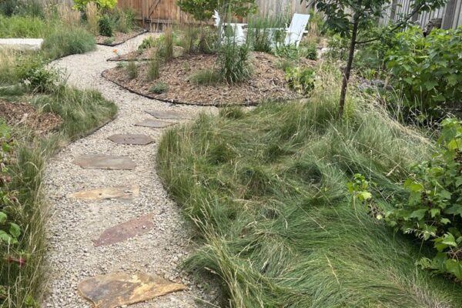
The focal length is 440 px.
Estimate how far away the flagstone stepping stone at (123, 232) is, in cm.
249.6
